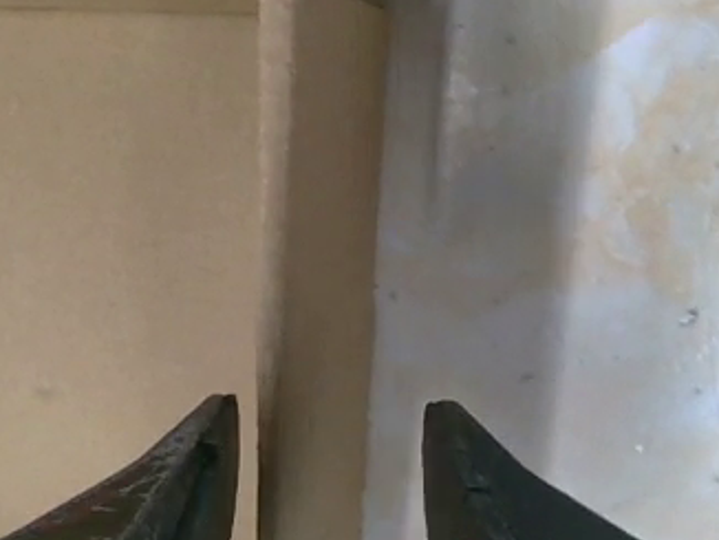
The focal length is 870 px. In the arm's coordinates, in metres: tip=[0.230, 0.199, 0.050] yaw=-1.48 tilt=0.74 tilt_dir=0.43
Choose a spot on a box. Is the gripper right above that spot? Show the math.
Box: at (7, 120)
Where the gripper would land: (322, 432)
Gap right in the image ≈ -0.087 m
Gap up in the image ≈ 0.055 m
Image right, in the arm's axes = (cos(yaw), sin(yaw)) = (cos(-1.48), sin(-1.48)) = (0.091, -0.996)
Image up, in the arm's axes = (-sin(yaw), cos(yaw)) = (0.996, 0.091)
Move = gap right × image right + gap up × image up = -0.087 × (0.091, -0.996) + 0.055 × (0.996, 0.091) = (0.047, 0.092) m
New position = tip + move = (0.230, 0.199) + (0.047, 0.092) = (0.277, 0.291) m
Length of the move = √(0.047² + 0.092²) = 0.103 m
Lined up (within 0.02 m)? 0.103 ≥ 0.02, so no
